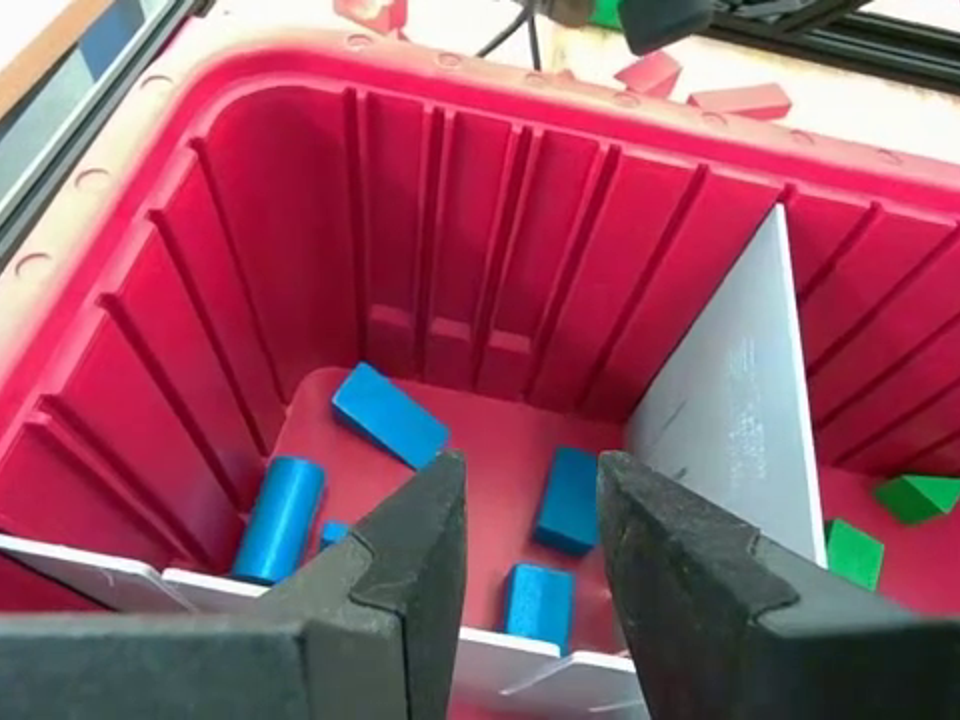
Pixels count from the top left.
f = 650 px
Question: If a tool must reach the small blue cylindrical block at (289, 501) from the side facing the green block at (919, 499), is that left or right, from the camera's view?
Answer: right

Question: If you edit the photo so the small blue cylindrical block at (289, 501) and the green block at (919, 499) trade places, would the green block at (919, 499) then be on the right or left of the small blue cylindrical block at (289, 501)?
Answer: left

